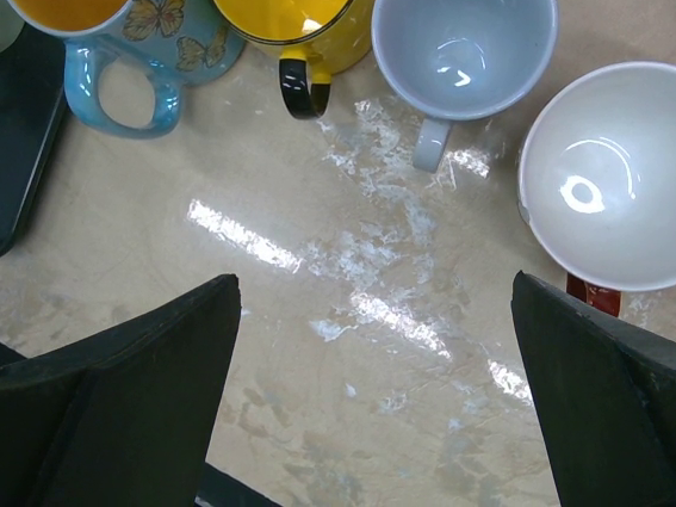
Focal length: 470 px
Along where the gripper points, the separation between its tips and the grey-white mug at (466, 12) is seven inches.
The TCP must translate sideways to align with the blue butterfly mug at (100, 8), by six inches left.
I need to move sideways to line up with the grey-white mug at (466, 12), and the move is two inches right.
